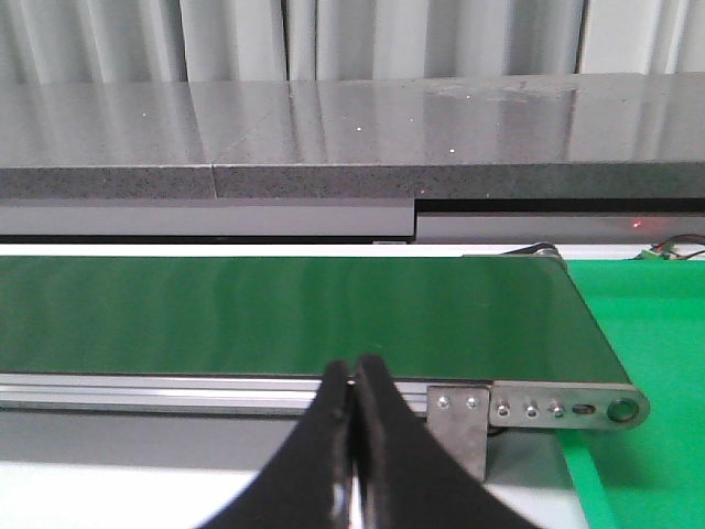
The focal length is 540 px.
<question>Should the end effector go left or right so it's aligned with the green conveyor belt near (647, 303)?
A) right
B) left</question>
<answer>A)</answer>
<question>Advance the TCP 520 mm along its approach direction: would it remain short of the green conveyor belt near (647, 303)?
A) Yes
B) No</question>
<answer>B)</answer>
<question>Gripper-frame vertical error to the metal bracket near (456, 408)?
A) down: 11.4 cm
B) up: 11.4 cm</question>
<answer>A)</answer>
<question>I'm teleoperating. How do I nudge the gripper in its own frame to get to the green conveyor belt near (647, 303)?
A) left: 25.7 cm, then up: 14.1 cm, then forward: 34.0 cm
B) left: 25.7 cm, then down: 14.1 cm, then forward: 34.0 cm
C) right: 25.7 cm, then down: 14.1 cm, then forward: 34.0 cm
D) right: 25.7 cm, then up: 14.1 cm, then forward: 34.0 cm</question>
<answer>C)</answer>
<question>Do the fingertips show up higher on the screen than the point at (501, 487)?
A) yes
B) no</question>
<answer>A)</answer>
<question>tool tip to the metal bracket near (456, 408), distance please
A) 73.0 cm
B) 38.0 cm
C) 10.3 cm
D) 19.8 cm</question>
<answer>D)</answer>
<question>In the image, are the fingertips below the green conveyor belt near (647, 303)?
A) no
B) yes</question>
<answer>B)</answer>
